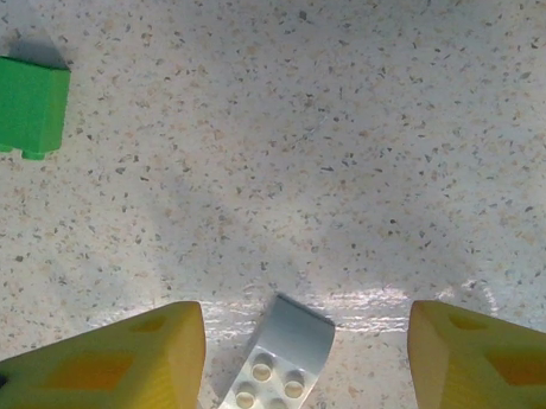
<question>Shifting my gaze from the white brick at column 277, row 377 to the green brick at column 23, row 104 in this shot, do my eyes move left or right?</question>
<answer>left</answer>
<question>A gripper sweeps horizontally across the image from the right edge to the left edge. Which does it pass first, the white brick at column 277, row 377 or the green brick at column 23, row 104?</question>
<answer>the white brick</answer>
